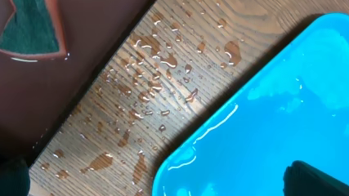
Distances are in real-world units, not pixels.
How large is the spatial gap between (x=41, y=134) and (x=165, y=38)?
14.8 centimetres

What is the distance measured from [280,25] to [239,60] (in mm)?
63

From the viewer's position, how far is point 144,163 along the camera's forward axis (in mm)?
270

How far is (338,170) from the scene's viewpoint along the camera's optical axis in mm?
328

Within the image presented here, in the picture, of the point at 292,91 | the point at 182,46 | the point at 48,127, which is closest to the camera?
the point at 48,127

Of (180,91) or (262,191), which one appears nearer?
(180,91)

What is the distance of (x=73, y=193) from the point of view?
254 mm

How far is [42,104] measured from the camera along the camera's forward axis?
0.236 metres

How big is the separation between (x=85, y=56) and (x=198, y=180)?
169mm

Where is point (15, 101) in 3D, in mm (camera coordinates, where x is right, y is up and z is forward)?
(-143, -3, 229)

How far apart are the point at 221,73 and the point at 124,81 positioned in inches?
4.02

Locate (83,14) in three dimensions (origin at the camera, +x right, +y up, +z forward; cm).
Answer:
(-8.5, 7.8, 23.8)

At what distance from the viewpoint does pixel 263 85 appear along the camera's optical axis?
29.3 cm

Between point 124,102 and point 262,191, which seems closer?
point 124,102

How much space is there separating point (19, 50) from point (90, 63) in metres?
0.061

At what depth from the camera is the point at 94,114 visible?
0.252 meters

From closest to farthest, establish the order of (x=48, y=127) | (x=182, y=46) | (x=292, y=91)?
(x=48, y=127), (x=182, y=46), (x=292, y=91)

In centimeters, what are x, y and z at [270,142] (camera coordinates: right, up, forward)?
(10.5, -4.8, 30.1)

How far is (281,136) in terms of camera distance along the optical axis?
30.4cm

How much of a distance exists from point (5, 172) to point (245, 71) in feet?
0.824

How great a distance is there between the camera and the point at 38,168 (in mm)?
244

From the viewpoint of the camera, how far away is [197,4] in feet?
0.882

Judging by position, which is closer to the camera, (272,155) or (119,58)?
(119,58)
